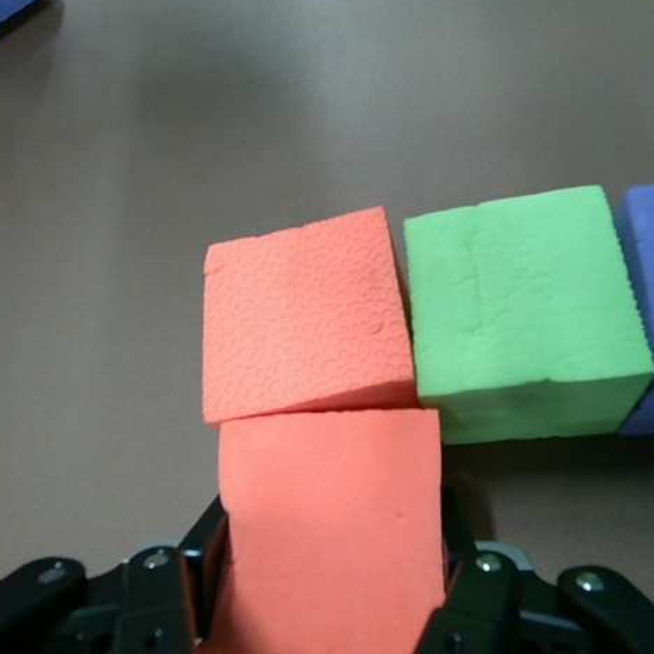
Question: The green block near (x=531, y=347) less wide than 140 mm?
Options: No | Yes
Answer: Yes

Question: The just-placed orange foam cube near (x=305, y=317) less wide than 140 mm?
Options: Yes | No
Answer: Yes

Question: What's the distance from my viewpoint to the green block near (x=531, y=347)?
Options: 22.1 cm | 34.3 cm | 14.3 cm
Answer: 14.3 cm

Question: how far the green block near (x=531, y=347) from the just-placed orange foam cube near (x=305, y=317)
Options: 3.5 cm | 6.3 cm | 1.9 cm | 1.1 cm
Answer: 6.3 cm

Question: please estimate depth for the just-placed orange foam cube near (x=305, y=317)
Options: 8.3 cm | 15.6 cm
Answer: 15.6 cm

